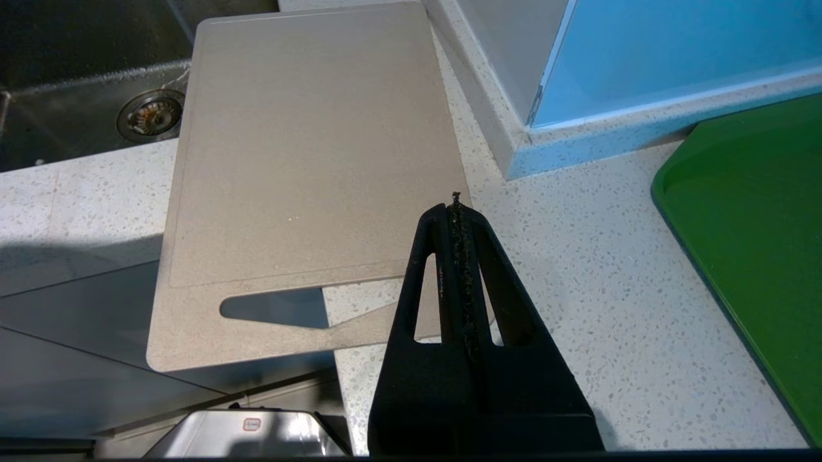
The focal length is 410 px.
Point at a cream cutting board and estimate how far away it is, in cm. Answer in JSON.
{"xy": [308, 135], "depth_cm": 36.9}
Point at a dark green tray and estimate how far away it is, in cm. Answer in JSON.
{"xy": [751, 237], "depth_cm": 31.6}
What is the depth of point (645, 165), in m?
0.349
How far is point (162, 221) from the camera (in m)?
0.336
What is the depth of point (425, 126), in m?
0.370
